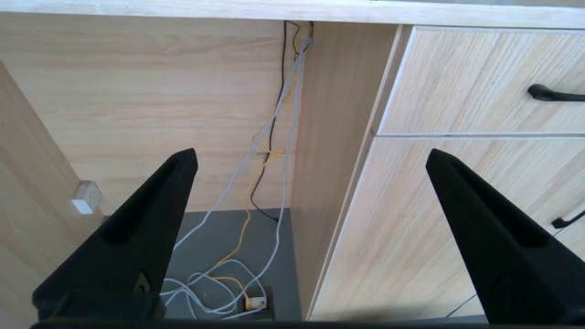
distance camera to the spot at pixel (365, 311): 78.4 centimetres.
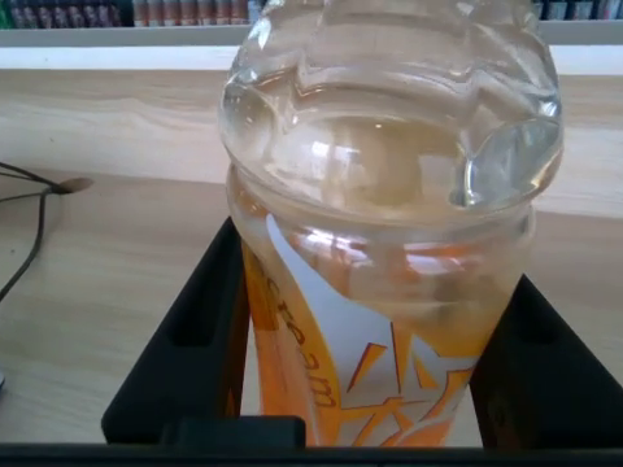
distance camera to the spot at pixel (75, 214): 47.1 centimetres.
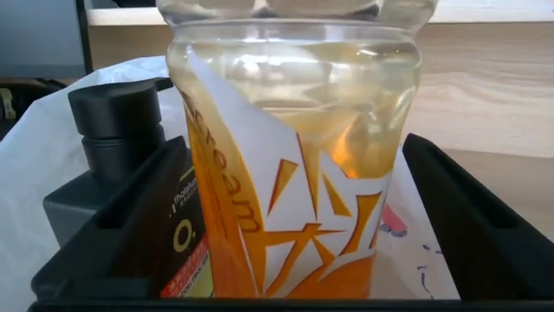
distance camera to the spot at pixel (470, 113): 34.9 centimetres.
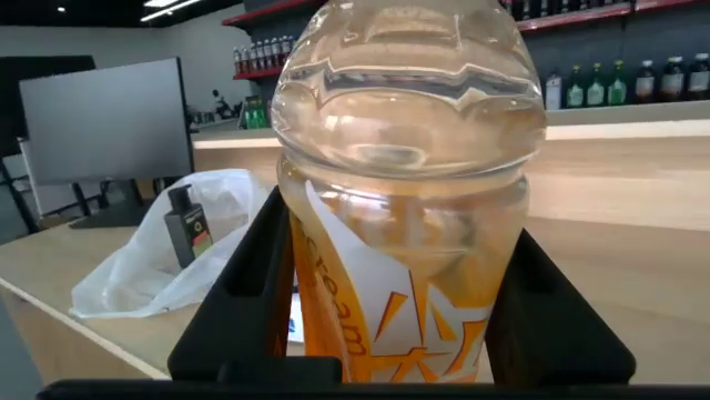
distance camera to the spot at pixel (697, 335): 31.8 centimetres.
